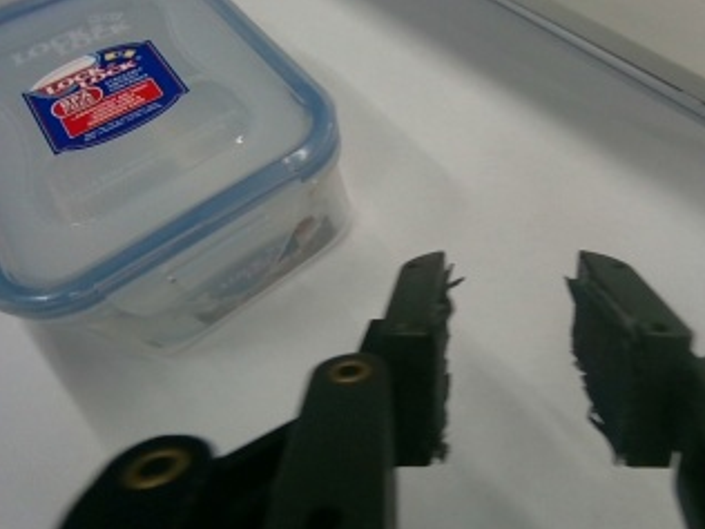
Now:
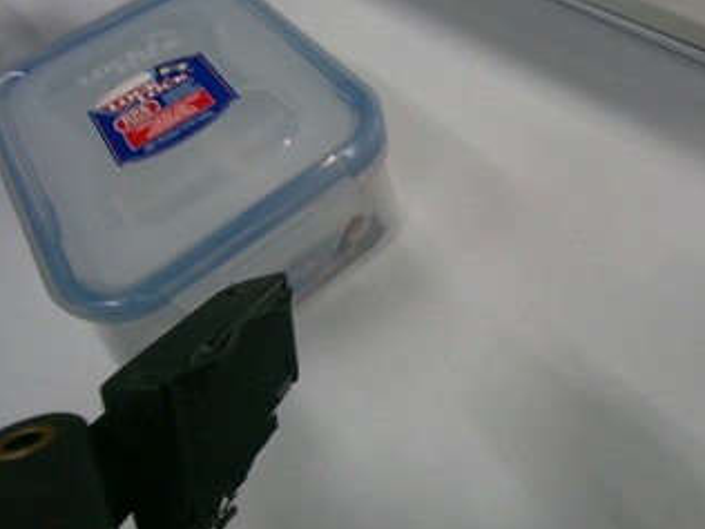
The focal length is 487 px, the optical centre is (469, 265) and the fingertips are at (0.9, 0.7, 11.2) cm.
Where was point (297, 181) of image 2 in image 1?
[248, 181]
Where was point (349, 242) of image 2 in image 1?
[297, 243]
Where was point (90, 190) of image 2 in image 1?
[21, 177]
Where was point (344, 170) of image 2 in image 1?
[295, 173]
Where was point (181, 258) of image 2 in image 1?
[119, 254]
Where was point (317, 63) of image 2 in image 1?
[274, 63]
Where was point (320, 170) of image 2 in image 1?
[271, 171]
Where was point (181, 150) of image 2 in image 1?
[125, 141]
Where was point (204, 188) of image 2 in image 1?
[148, 182]
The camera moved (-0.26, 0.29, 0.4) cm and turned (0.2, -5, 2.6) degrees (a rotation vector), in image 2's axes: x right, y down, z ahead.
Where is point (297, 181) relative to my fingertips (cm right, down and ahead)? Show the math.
Match in image 1: (248, 181)
Lens distortion: small
Corrected for the turn = (248, 181) rotated by (-0.2, 5, -2.6) degrees = (294, 194)
Disparity in y = 194 - 181 = 13 px
Pixels from centre = 194 - 265 = -71 px
Depth = (focal length * move down - pixels from centre * move ahead) / disparity = (487 * 0.29 - (-71) * 0.4) / 13 = (141.23 - (-28.4)) / 13 = 169.63 / 13 = 13.0 cm
Right of the camera = (x - centre x) * depth / focal length = (297 - 469) * 13.0 / 487 = -4.6 cm
Down from the camera = (y - centre y) * depth / focal length = (181 - 265) * 13.0 / 487 = -2.2 cm
Offset = (right, down, depth) - fingertips = (-4.6, -2.2, 13.0) - (0.9, 0.7, 11.2) = (-5.5, -2.9, 1.8) cm
Between the fingers? no
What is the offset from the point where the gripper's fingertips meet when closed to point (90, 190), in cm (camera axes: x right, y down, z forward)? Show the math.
Match in image 1: (21, 177)
Lens distortion: small
Corrected for the turn = (21, 177) rotated by (-0.2, 5, -2.6) degrees = (91, 203)
Disparity in y = 203 - 190 = 13 px
Pixels from centre = 203 - 265 = -62 px
Depth = (focal length * move down - pixels from centre * move ahead) / disparity = (487 * 0.29 - (-62) * 0.4) / 13 = (141.23 - (-24.8)) / 13 = 166.03 / 13 = 12.8 cm
Right of the camera = (x - centre x) * depth / focal length = (90 - 469) * 12.8 / 487 = -10.0 cm
Down from the camera = (y - centre y) * depth / focal length = (190 - 265) * 12.8 / 487 = -2.0 cm
Offset = (right, down, depth) - fingertips = (-10.0, -2.0, 12.8) - (0.9, 0.7, 11.2) = (-10.9, -2.7, 1.6) cm
Between the fingers? no
